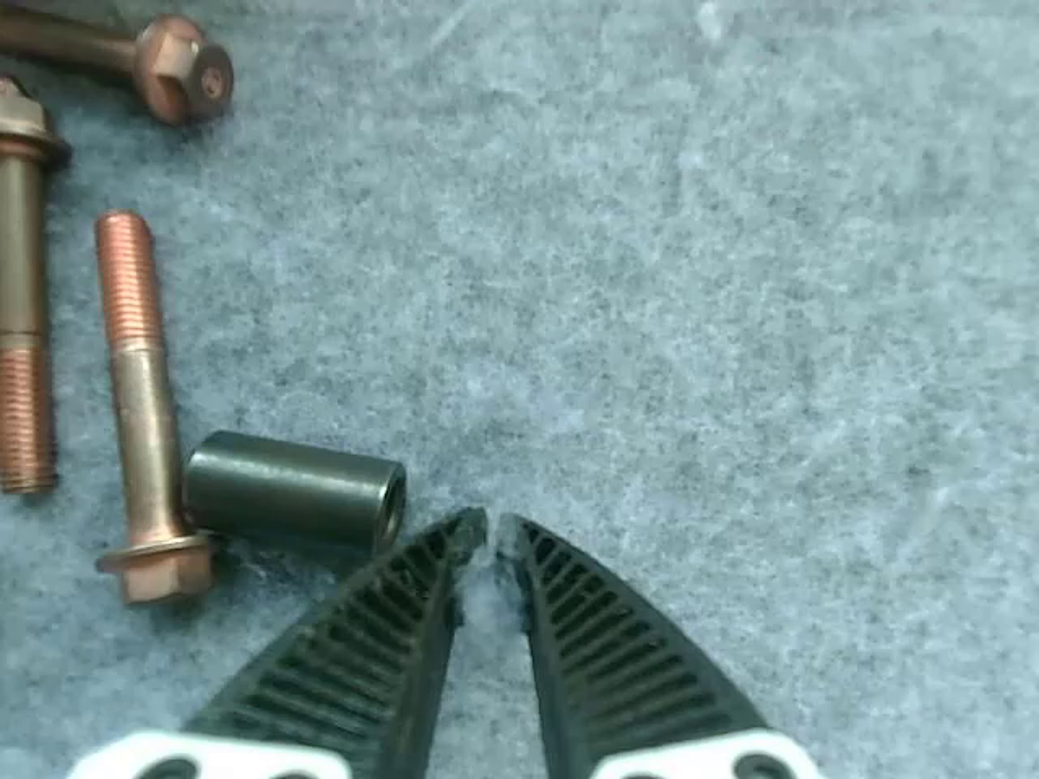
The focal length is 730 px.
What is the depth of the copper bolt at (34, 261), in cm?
13.8
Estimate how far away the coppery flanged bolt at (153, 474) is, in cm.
13.7
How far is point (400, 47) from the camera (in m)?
0.151
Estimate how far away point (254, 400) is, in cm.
14.1
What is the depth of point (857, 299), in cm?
14.3
